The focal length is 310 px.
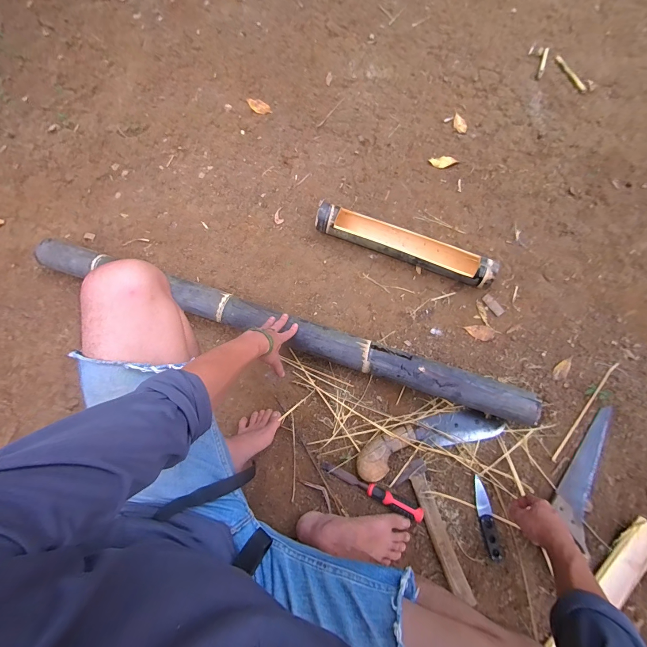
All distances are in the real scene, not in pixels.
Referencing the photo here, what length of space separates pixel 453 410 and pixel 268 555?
0.513 metres

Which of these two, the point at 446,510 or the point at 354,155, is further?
the point at 354,155

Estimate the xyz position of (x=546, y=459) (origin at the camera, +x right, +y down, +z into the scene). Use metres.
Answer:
(0.525, 0.321, 0.728)

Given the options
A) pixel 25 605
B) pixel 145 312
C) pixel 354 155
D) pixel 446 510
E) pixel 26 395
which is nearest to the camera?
pixel 25 605

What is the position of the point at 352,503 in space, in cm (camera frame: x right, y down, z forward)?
(6.4, 40.6, 69.9)

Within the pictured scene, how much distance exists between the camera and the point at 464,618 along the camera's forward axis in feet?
1.211

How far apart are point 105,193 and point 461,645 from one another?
4.251 feet

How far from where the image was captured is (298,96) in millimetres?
1095

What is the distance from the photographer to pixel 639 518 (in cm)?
64.1

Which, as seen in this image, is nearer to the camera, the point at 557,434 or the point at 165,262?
the point at 557,434

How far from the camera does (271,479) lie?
72.8 centimetres

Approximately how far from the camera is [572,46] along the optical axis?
1188 mm

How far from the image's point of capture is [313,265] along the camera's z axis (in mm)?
899

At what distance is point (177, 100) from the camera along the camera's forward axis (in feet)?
3.556

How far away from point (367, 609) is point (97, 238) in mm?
1100

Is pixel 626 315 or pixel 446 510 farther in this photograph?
pixel 626 315

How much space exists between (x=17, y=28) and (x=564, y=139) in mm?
2030

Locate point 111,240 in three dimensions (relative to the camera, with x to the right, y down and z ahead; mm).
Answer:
(-637, -250, 929)

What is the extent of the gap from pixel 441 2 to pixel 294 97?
0.756 metres

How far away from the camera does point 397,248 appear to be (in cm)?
89.8

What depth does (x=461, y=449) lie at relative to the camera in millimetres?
732

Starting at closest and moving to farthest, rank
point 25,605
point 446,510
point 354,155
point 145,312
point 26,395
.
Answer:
point 25,605
point 145,312
point 446,510
point 26,395
point 354,155

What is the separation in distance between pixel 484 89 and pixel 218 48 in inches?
38.82
